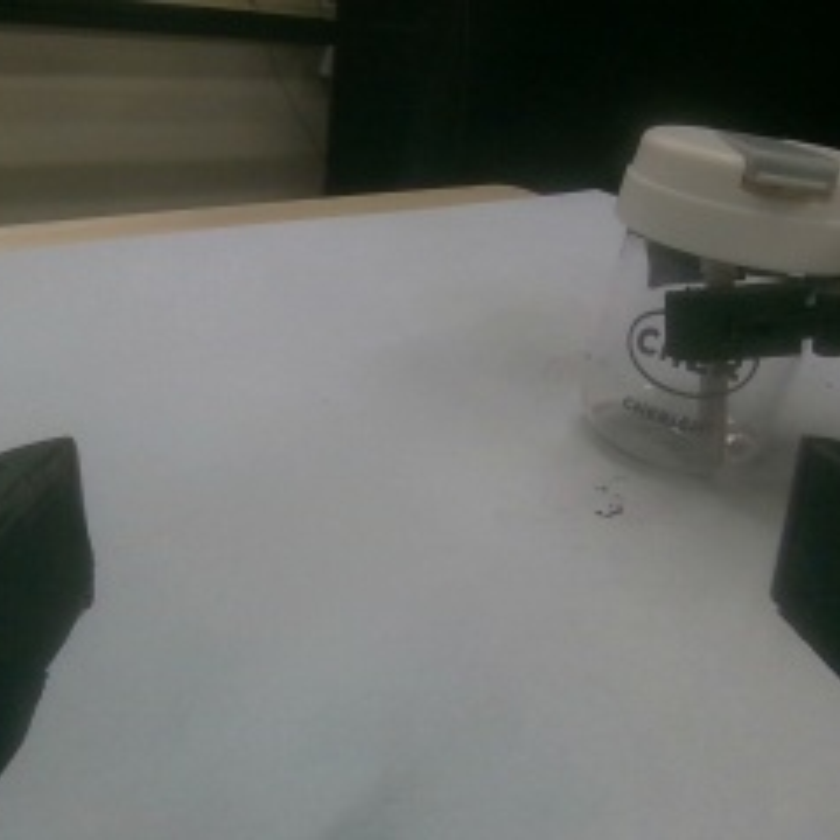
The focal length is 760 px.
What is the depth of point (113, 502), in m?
0.236
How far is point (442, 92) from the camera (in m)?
1.421
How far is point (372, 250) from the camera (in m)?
0.469
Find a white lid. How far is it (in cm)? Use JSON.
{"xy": [757, 201], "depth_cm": 23.2}
